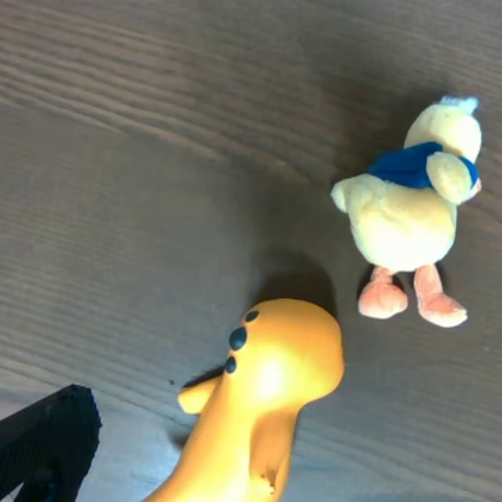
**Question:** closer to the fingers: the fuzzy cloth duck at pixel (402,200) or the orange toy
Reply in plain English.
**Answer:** Looking at the fuzzy cloth duck at pixel (402,200) and the orange toy, the one closer to the robot's fingers is the orange toy.

